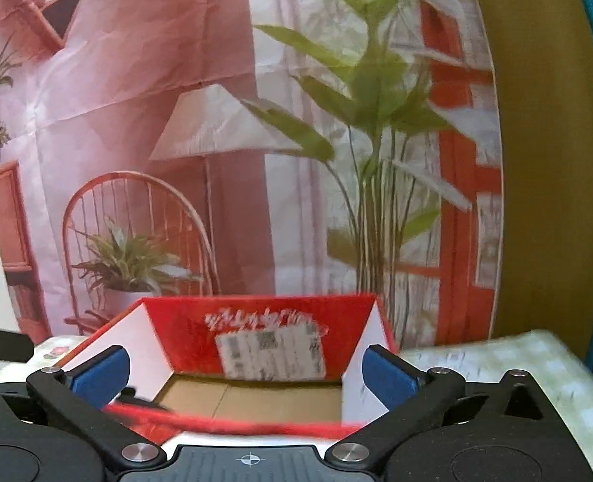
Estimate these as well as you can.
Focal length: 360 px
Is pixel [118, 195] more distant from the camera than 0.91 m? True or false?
False.

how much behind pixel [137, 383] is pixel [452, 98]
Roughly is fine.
0.12 m.

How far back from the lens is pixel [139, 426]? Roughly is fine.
0.21 m.

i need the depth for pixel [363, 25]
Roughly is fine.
0.49 m.

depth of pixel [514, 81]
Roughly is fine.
0.47 m.

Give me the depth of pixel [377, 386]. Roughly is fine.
0.11 m.

